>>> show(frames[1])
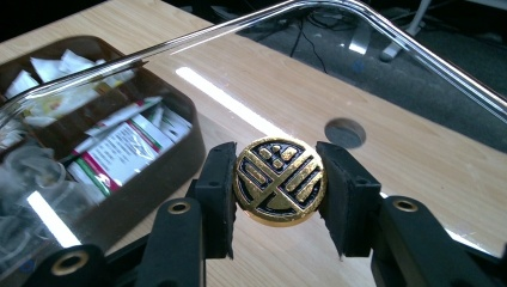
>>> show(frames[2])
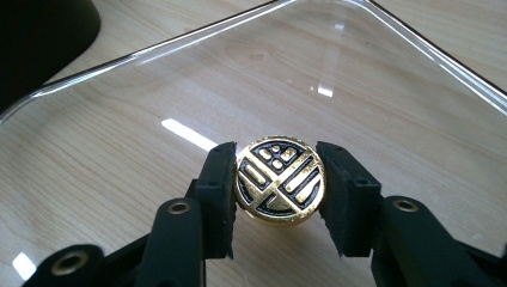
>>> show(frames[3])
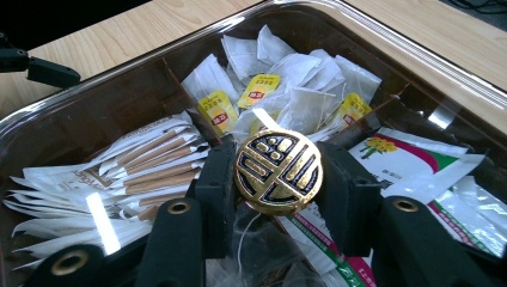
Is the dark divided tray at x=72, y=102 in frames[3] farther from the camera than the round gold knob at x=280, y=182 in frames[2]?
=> Yep.
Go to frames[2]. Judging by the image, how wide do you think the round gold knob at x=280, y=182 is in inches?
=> 1 in.
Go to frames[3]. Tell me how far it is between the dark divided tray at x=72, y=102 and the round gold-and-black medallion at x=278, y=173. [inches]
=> 7 in.
